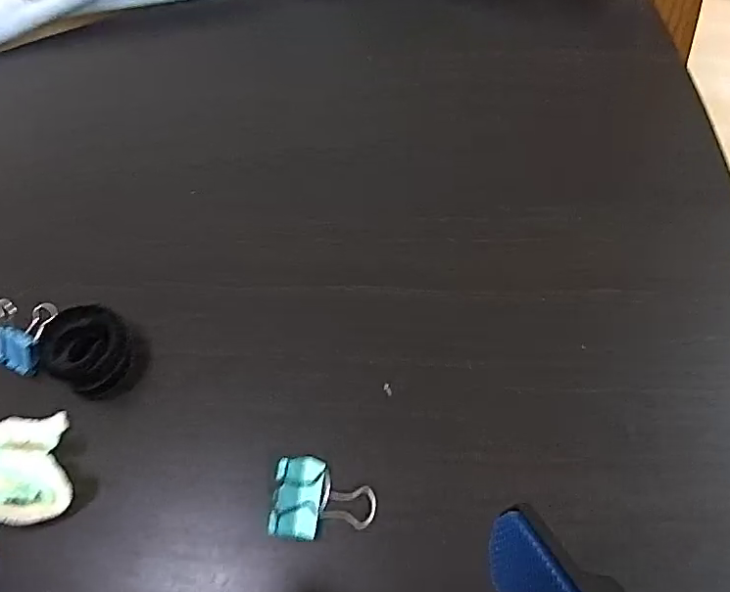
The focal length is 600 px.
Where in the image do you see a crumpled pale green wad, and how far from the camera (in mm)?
[25,473], 182 mm

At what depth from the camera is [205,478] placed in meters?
0.201

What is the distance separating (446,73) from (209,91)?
122 mm

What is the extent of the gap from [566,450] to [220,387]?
127 mm

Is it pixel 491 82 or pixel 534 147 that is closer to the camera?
pixel 534 147

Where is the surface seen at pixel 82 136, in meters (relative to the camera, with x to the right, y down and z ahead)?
(-0.151, -0.092, 0.299)

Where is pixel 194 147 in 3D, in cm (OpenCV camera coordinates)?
(-8.0, -7.3, 27.8)

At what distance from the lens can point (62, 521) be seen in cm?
19.8

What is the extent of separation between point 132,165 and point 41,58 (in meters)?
0.160

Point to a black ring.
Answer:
[92, 348]

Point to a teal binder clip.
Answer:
(301, 497)

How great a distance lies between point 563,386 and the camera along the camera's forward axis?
7.92 inches

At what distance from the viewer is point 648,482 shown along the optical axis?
7.14 inches

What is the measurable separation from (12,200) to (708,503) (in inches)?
13.87

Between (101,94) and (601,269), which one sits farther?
(101,94)

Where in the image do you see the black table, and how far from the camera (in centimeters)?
(384, 182), 25.2 centimeters

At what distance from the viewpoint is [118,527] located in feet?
0.641

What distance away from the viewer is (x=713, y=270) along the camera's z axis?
0.213 metres

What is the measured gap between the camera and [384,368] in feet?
0.699

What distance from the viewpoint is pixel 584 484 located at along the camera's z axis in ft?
0.605

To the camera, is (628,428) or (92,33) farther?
(92,33)

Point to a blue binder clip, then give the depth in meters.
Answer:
[14, 343], 0.229 meters
